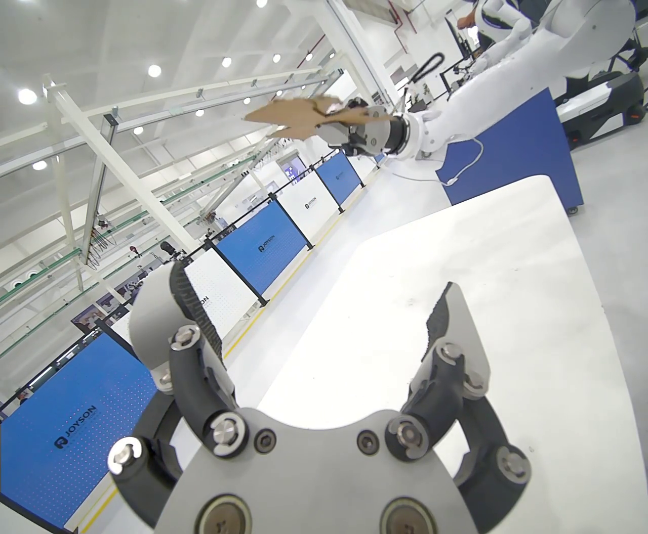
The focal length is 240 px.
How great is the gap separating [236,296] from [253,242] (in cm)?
84.9

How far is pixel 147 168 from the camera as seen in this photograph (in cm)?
486.5

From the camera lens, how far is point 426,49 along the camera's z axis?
214.77 inches

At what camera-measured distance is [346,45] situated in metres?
5.454

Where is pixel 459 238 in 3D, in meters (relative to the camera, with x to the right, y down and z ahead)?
(0.355, -0.086, 0.587)

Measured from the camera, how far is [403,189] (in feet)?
12.245

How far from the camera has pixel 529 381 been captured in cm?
27.0

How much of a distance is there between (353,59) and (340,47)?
389 millimetres

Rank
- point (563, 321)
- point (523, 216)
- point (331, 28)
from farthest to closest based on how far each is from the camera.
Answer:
point (331, 28) → point (523, 216) → point (563, 321)

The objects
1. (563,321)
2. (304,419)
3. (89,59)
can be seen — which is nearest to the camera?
(563,321)

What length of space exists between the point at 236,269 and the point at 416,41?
271.43 inches

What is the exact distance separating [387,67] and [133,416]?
8663 mm

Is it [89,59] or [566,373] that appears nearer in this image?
[566,373]

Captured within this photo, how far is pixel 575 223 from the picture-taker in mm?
1199

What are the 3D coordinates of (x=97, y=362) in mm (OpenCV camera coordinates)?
(-2045, 838, 2162)

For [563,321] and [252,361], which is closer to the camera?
[563,321]

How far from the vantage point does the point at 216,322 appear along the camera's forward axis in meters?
3.050

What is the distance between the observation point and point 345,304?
68.4 centimetres

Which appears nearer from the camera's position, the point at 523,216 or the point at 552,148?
the point at 523,216

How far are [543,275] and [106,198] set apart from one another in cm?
645.1

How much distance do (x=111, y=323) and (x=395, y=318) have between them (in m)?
2.919

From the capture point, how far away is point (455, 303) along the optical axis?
0.337ft

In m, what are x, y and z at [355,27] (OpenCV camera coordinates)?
(0.921, -5.696, 5.271)
